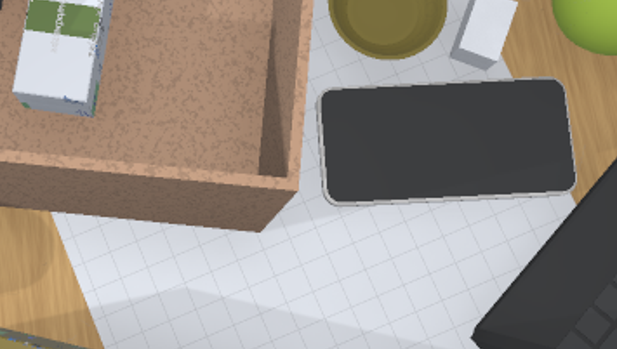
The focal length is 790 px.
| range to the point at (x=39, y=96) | 454 mm |
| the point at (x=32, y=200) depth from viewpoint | 435 mm |
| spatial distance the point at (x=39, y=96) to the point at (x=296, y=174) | 200 mm |
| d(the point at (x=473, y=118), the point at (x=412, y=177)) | 55 mm |
